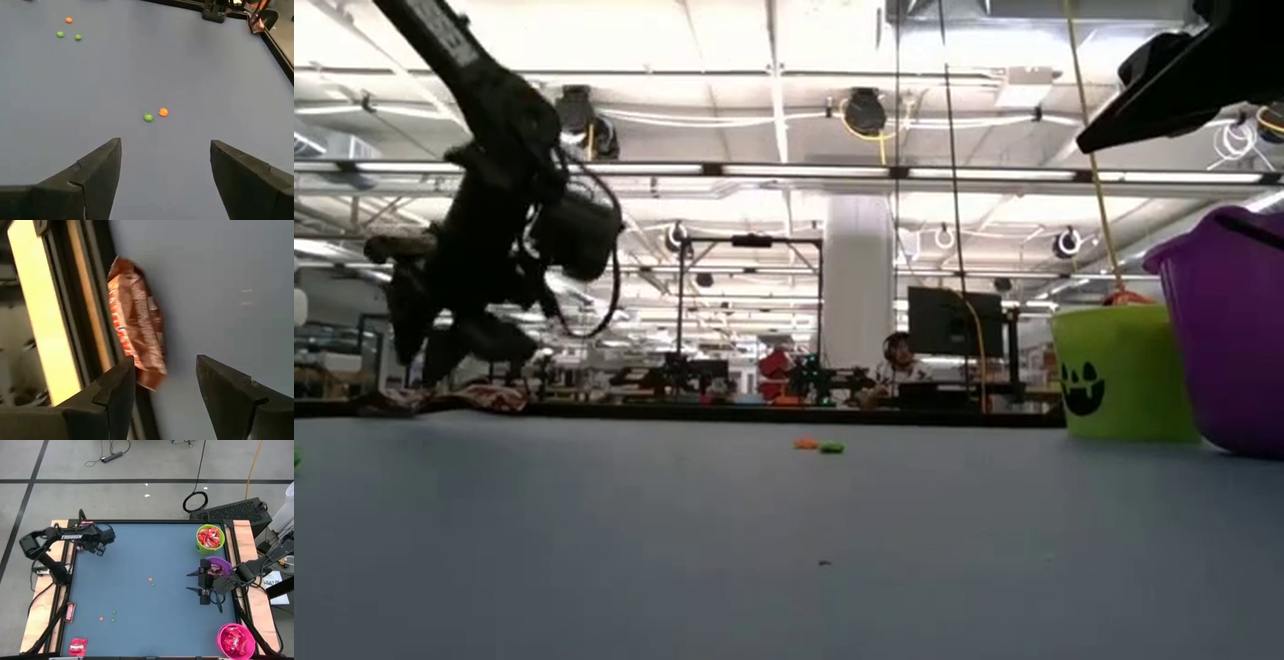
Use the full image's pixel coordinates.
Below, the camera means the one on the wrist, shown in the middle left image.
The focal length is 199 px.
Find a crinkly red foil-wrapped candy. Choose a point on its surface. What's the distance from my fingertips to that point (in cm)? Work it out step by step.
Where the fingertips would meet: at (164, 366), depth: about 11.0 cm
Crinkly red foil-wrapped candy: at (135, 320), depth: about 13.5 cm
Ahead = object depth - fingertip depth = 13.5 - 11.0 = 2.5 cm
Right of the fingertips: about -1.8 cm
Down from the fingertips: about -2.7 cm
Straight-line distance = sqrt(ahead^2 + right^2 + down^2) = sqrt(2.5^2 + (-1.8)^2 + (-2.7)^2) = 4.1 cm
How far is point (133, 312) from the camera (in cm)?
13.5
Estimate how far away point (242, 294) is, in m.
0.114
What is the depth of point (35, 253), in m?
0.210
